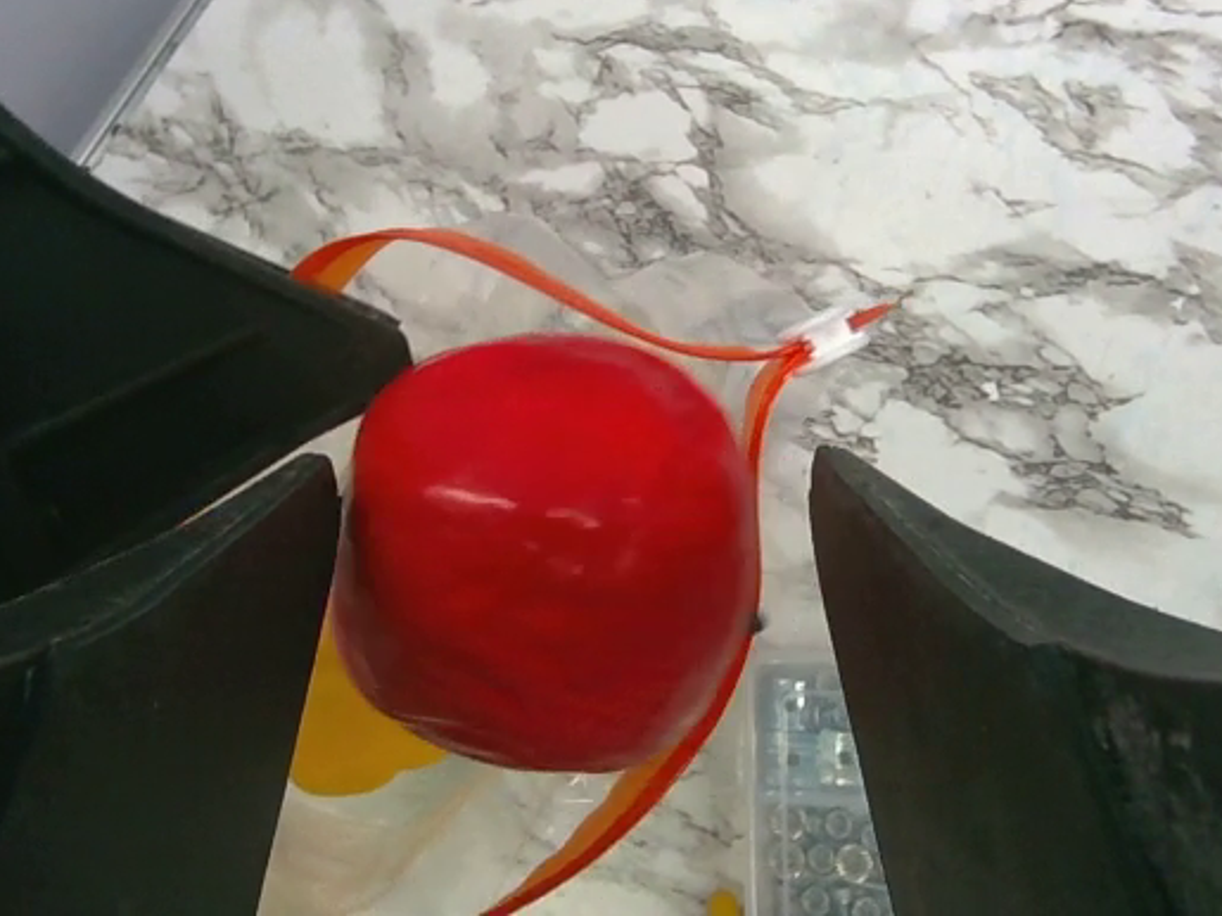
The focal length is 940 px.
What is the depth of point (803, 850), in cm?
33.9
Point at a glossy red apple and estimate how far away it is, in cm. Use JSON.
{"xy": [546, 570], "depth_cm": 12.9}
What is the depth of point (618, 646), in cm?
13.3
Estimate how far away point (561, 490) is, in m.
0.130
